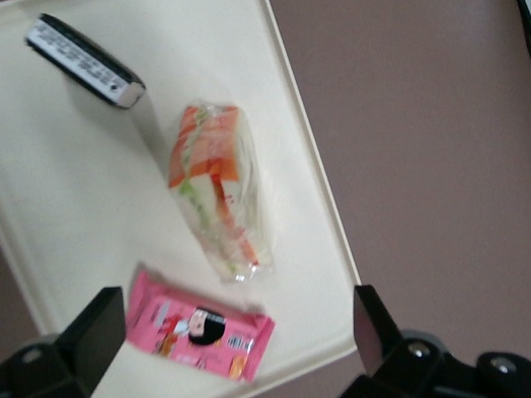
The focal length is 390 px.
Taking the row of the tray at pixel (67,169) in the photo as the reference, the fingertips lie below it.
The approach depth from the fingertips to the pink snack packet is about 5.5 in.
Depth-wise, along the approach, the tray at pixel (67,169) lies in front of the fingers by 6.5 in.
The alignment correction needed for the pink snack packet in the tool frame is 2.5 in to the left and 3.9 in down.
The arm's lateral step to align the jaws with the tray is 6.1 in to the left.
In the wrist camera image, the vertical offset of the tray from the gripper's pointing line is 0.8 in up.
